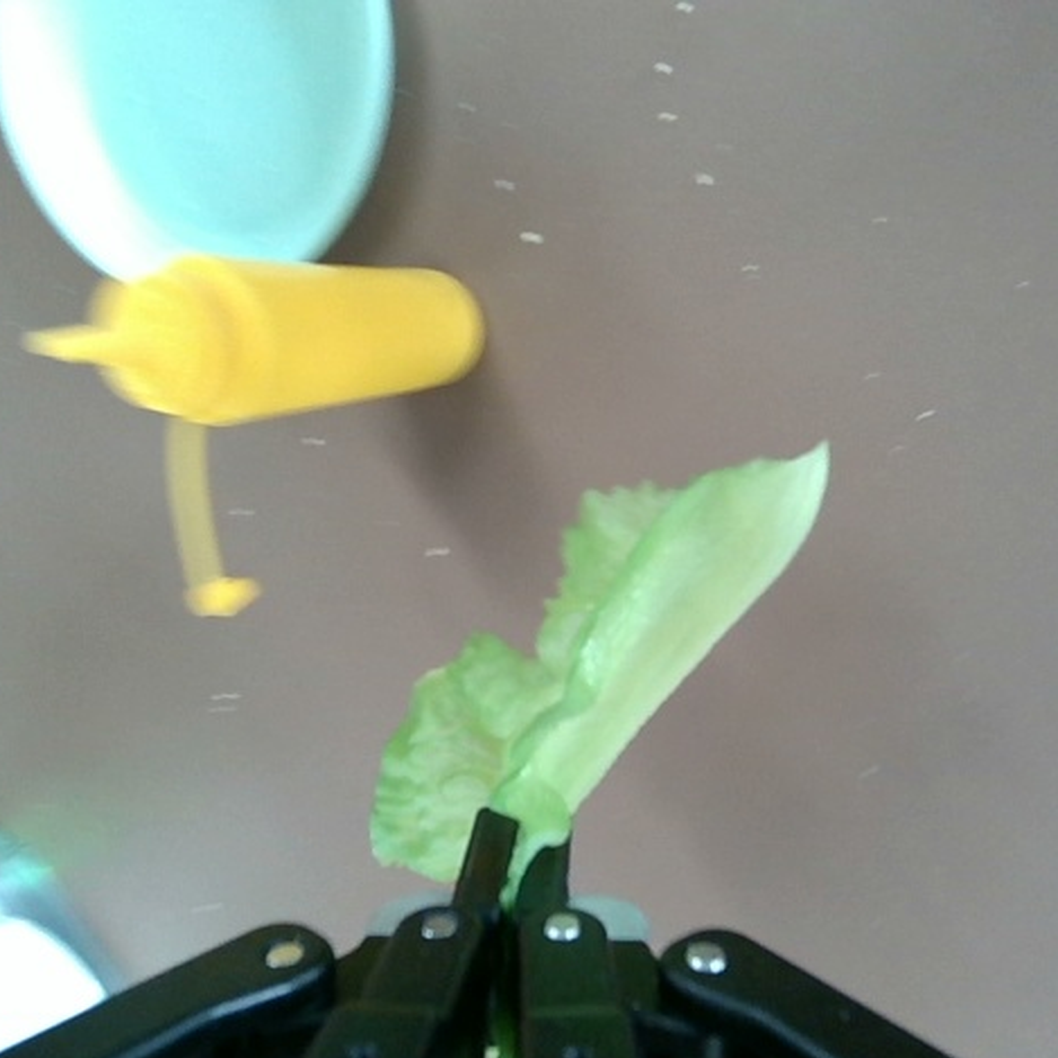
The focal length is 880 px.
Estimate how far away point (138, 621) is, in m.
0.476
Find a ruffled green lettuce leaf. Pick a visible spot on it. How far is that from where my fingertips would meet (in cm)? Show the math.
Where the fingertips would meet: at (528, 863), depth ≈ 16.4 cm
Ruffled green lettuce leaf: at (637, 610), depth ≈ 16.7 cm
Forward = object depth - fingertip depth = 16.7 - 16.4 = 0.3 cm
Right of the fingertips ≈ 2.1 cm
Down from the fingertips ≈ -4.7 cm
Total distance = √(forward² + right² + down²) = √(0.3² + 2.1² + (-4.7)²) = 5.2 cm
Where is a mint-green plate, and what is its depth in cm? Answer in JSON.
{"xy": [197, 111], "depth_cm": 37.3}
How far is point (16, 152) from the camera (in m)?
0.420
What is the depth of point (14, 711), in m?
0.535
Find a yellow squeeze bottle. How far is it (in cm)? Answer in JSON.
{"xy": [289, 339], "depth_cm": 24.2}
